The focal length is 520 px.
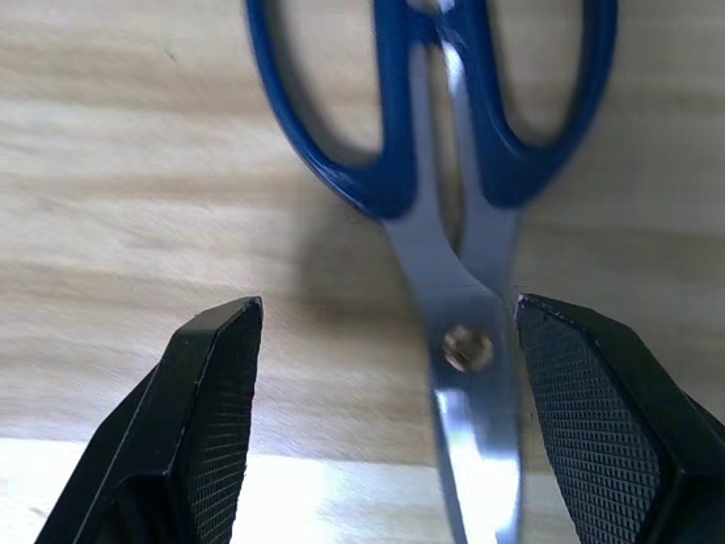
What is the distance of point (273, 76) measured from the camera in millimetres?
120

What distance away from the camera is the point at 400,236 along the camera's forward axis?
0.122 metres

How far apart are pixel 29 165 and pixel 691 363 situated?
0.548ft

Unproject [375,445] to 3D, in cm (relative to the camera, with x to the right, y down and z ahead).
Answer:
(0.3, 4.1, 12.2)

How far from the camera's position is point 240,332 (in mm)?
99

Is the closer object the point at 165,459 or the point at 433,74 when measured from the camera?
the point at 165,459

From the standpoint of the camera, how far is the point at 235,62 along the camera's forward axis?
12.6 centimetres

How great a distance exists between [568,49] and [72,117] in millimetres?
123

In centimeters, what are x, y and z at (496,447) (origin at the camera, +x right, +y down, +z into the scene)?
(3.1, 4.0, 12.0)

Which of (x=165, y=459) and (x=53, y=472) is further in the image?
(x=53, y=472)

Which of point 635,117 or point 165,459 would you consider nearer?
point 165,459

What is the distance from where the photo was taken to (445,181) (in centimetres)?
12.4

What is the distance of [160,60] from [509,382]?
0.115m

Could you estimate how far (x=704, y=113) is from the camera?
126 millimetres

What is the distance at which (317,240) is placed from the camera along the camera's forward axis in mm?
124

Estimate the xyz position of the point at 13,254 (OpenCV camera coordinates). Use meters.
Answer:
(-0.086, -0.004, 0.124)

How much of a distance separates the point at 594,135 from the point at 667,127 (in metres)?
0.018

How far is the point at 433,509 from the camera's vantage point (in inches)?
4.80

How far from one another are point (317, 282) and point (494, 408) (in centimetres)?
5.0

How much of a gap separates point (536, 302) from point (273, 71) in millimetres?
79

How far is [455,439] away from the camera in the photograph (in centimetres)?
12.1
